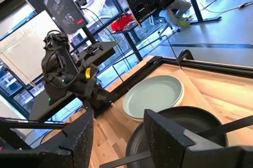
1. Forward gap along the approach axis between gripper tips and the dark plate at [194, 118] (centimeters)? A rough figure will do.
around 20 cm
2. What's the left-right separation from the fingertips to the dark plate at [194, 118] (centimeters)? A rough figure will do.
18 cm right
